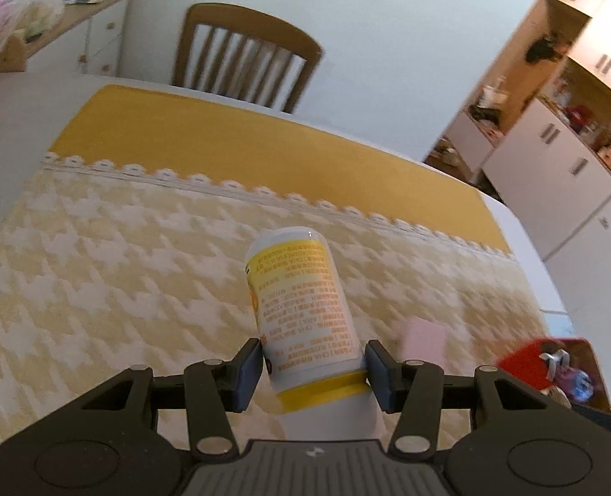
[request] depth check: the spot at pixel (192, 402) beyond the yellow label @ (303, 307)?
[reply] No.
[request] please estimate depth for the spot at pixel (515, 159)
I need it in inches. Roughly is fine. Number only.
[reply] 83
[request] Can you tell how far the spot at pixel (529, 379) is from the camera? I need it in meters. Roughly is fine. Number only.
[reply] 0.27
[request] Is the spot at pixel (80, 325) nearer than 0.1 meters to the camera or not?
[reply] No.
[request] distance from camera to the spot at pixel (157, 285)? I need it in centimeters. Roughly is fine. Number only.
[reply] 24
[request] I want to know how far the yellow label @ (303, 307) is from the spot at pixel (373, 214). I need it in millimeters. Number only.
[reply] 288
